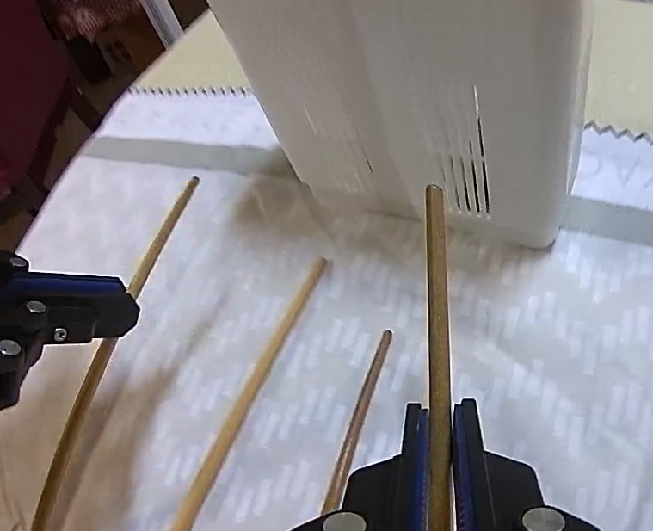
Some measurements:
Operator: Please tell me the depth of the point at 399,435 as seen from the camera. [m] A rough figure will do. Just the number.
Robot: 0.20
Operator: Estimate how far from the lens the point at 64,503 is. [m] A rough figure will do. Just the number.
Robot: 0.24
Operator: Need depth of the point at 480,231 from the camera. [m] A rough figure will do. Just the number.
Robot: 0.23
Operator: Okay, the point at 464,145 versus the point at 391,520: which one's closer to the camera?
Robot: point at 391,520
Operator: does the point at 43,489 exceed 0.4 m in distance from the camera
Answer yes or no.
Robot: No.
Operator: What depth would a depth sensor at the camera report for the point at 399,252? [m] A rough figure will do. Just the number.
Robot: 0.25
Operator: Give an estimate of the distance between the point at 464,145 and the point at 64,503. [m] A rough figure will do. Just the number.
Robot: 0.26
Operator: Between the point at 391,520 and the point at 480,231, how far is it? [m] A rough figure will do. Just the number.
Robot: 0.17
